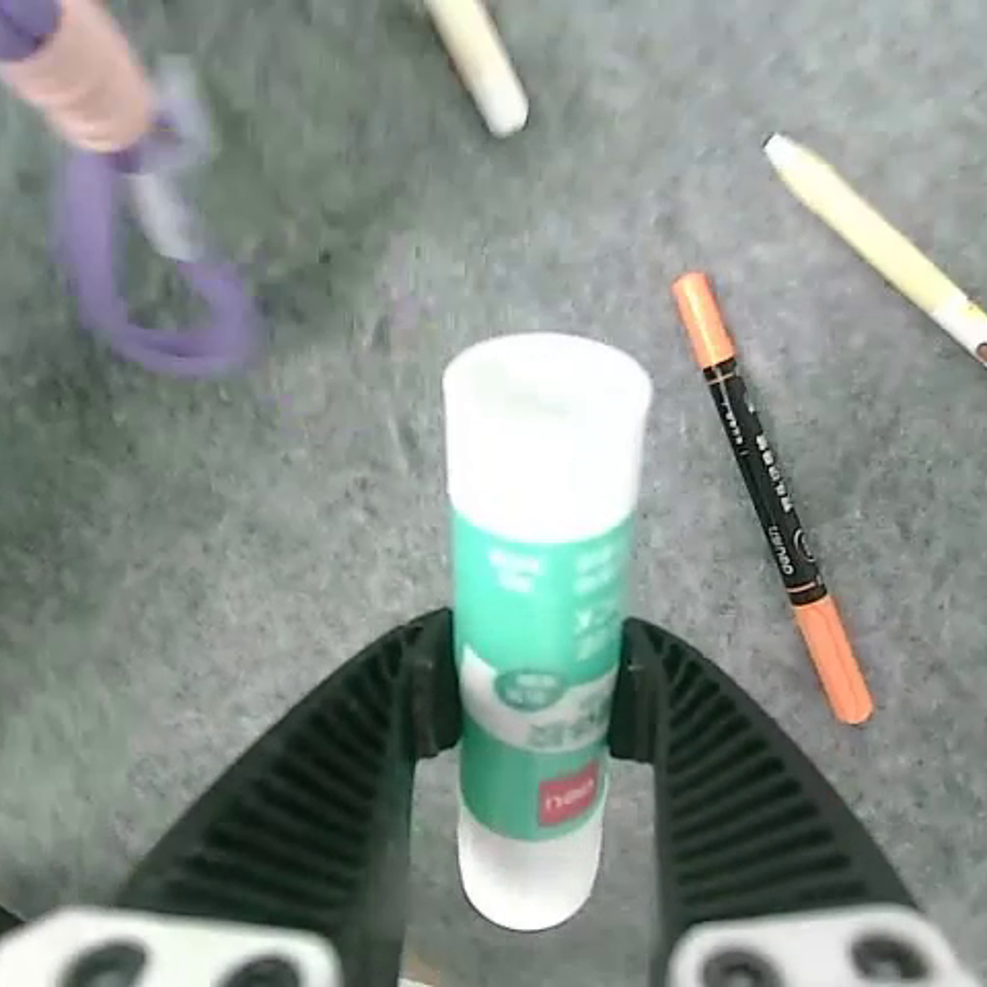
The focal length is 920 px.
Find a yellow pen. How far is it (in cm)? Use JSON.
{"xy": [944, 299], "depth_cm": 26.5}
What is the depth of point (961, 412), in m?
0.276
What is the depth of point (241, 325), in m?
0.251
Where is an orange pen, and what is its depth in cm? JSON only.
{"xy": [770, 496], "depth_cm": 26.4}
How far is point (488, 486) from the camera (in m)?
0.097
